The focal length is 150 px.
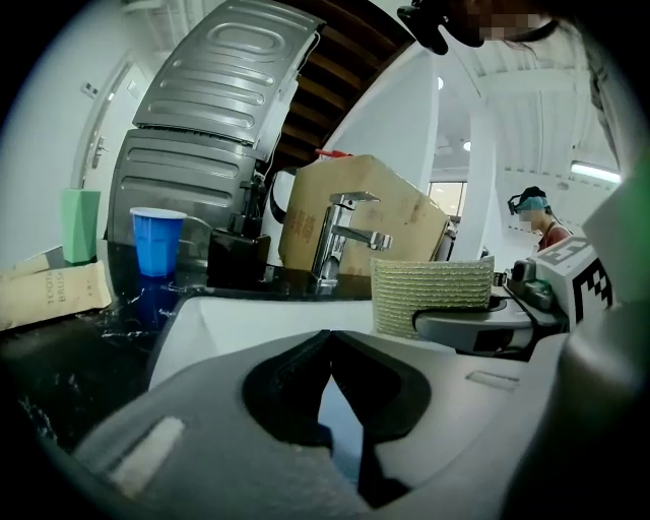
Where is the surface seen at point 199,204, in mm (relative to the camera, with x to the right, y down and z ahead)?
(-396, -160, 380)

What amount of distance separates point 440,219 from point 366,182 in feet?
1.39

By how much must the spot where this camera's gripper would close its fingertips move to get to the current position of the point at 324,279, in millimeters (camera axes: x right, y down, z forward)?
(-15, -9, 181)

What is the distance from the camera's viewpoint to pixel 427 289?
4.95 inches

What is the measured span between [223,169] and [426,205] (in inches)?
26.05

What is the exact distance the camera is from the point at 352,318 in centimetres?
28.8

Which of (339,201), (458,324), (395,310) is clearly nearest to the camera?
(458,324)

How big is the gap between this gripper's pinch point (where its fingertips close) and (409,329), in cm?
8.3

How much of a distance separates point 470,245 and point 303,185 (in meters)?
1.46

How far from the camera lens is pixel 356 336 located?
0.10 meters

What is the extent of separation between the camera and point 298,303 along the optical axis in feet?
0.76

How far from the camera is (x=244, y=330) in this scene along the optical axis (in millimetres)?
190

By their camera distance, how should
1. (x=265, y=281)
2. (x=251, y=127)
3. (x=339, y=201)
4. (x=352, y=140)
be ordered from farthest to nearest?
(x=352, y=140), (x=251, y=127), (x=339, y=201), (x=265, y=281)

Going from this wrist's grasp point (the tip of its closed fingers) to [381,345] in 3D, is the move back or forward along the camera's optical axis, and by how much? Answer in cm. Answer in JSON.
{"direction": "back", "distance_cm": 3.3}

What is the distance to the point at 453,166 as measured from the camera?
9.554 ft

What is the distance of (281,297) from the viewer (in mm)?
212

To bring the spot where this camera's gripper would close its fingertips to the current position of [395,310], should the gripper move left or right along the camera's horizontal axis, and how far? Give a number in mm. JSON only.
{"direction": "right", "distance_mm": 61}

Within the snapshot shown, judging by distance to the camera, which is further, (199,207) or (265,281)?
(199,207)

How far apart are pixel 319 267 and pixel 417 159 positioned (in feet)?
3.08

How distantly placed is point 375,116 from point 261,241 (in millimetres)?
1628

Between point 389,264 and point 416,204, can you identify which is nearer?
point 389,264

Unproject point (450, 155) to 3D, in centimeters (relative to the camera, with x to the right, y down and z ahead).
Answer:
(302.9, -249.4, 278.3)

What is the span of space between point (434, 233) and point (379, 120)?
1.19 m

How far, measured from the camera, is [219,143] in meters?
0.35

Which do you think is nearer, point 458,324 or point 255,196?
point 458,324

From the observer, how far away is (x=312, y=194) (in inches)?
19.86

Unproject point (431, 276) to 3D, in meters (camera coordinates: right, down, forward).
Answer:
(0.094, 0.019, 0.124)
